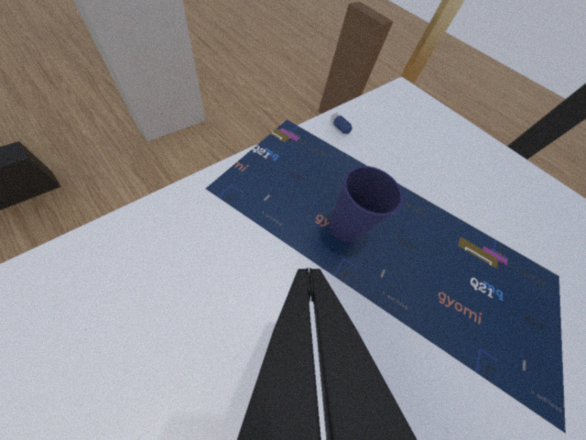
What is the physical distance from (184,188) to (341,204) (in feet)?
0.73

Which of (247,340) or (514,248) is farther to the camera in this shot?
(514,248)

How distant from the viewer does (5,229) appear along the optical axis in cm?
111.8

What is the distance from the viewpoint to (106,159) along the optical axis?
1.41m

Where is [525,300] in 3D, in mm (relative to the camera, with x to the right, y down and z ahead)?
(332, 115, 328)

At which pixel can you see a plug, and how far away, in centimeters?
(341, 123), 43.3 centimeters

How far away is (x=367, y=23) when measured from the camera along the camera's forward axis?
135.3 centimetres

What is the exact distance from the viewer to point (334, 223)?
310mm

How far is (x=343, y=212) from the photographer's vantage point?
0.27m

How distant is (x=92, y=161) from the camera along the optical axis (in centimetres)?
138.3

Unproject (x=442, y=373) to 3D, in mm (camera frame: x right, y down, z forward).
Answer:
(172, 176, 264)

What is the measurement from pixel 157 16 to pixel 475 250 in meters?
1.58

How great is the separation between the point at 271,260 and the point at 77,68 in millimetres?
2514

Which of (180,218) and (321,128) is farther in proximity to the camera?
(321,128)

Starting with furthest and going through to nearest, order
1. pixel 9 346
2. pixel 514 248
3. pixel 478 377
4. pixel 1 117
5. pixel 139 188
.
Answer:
pixel 1 117
pixel 139 188
pixel 514 248
pixel 478 377
pixel 9 346

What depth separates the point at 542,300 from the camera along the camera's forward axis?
333 millimetres

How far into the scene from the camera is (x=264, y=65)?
7.254 feet

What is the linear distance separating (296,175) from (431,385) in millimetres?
320
